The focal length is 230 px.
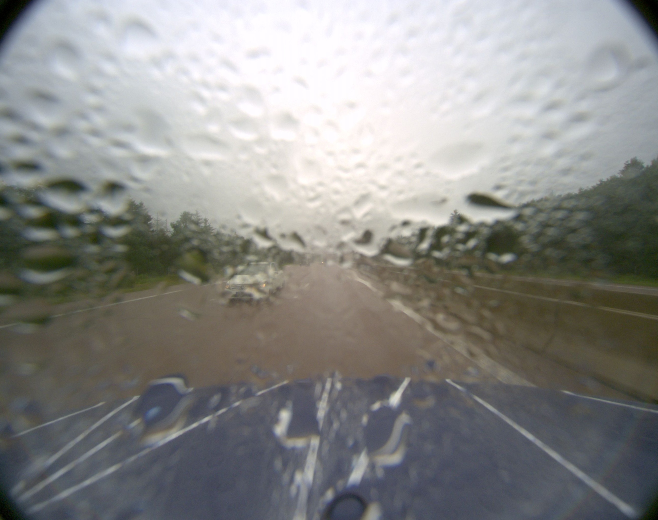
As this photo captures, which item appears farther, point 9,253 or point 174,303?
point 9,253

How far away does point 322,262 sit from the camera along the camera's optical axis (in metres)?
79.6

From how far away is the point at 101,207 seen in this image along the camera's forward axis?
30450 millimetres

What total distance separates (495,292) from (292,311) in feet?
22.6

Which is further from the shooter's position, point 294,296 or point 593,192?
point 593,192

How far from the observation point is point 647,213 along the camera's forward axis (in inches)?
1211

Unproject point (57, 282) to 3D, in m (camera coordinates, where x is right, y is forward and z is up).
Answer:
(-20.28, 17.16, -1.45)

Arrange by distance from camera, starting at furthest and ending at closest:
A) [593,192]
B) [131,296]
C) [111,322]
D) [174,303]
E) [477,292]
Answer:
1. [593,192]
2. [131,296]
3. [174,303]
4. [477,292]
5. [111,322]

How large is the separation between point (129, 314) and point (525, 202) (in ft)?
276

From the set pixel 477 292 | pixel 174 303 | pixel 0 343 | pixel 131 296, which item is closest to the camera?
pixel 0 343

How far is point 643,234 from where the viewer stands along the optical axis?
31.0m

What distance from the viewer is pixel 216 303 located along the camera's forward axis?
9.58 m

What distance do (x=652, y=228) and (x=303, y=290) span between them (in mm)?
49436

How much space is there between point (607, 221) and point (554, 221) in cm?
835

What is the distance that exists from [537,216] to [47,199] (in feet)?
284

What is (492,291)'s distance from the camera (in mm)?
7870

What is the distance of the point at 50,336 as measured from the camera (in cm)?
574

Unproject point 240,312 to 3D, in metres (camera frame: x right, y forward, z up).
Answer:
(-3.05, 7.81, -1.68)

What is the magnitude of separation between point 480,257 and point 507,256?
789 inches

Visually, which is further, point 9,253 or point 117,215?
point 117,215

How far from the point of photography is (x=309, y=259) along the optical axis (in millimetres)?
67609

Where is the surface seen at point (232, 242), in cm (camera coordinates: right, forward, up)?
(-2643, 6270, 544)

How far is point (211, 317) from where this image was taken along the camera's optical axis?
287 inches
